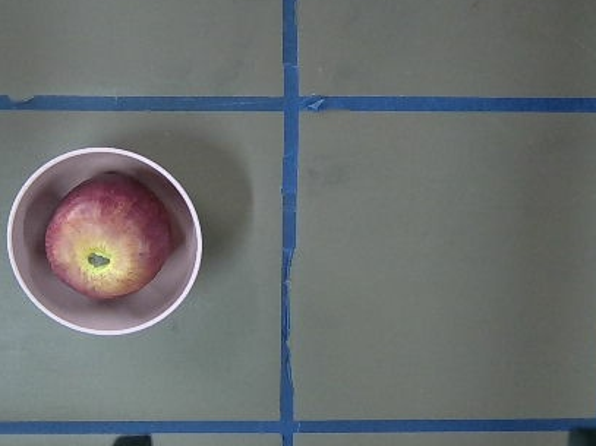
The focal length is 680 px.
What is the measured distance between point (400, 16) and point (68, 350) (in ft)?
1.08

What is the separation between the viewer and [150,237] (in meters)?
0.41

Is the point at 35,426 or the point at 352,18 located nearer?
the point at 352,18

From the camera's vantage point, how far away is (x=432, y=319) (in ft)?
1.60

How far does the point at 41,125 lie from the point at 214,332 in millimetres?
186

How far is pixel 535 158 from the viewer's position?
465 mm

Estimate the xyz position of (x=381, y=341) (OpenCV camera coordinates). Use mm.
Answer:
(60, 85, 492)

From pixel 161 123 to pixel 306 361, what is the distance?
19.8 cm

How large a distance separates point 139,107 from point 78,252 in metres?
0.11

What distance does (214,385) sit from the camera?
499 millimetres

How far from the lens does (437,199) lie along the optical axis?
1.542 ft

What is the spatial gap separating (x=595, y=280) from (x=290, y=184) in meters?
0.23

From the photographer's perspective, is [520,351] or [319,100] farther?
[520,351]

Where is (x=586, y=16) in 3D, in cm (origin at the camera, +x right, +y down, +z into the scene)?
(19.2, -13.7, 44.5)

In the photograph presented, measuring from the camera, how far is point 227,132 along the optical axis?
0.46 meters

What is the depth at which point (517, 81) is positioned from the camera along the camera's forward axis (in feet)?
1.49

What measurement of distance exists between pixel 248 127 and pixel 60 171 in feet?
0.41

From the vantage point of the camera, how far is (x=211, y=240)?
1.563 ft

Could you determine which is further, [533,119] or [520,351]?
[520,351]

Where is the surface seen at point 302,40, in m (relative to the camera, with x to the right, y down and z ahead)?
(0.003, -0.121, 0.447)

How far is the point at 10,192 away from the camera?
1.531 ft
